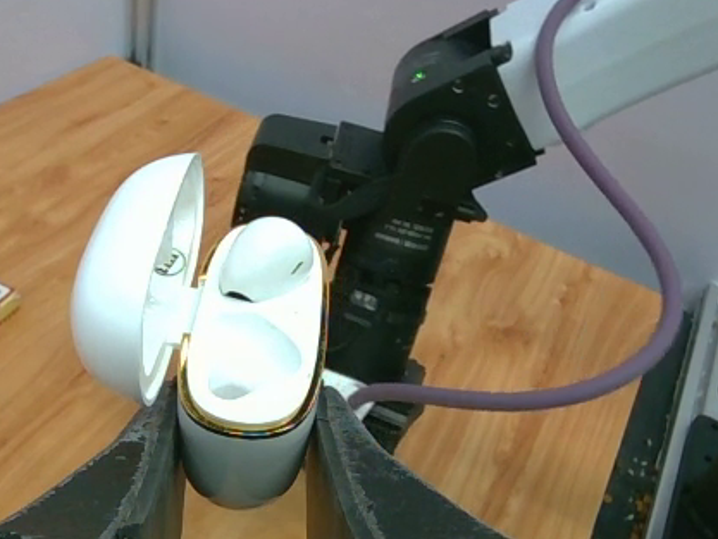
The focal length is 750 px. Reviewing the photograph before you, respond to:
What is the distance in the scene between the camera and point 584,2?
344mm

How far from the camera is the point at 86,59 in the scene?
89.2cm

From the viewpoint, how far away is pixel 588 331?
0.704m

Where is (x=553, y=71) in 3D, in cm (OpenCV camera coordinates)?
(8.3, -8.6, 34.5)

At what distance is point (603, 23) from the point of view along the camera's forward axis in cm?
33.7

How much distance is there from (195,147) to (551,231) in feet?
1.314

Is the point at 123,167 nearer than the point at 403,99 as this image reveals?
No

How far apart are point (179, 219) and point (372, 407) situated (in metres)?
0.295

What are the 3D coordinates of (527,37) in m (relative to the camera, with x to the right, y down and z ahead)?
(0.073, -0.103, 0.350)

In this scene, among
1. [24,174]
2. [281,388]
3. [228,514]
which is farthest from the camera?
[24,174]

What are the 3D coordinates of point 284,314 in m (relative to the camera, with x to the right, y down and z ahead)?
(-0.013, 0.008, 0.124)

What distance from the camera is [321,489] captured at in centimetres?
11.9

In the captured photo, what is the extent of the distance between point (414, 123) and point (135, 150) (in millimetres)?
481

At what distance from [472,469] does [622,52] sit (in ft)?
1.042

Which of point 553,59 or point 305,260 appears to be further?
point 553,59

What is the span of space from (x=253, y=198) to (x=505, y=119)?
0.134m

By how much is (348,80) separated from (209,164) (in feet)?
0.656

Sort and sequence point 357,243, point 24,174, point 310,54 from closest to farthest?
point 357,243 < point 24,174 < point 310,54

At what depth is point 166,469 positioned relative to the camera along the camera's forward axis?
0.102 metres

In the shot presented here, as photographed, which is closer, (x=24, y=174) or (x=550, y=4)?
(x=550, y=4)

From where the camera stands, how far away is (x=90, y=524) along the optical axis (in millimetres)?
76

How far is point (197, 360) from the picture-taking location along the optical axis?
0.373 ft

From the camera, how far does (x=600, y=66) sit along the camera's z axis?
1.136 ft
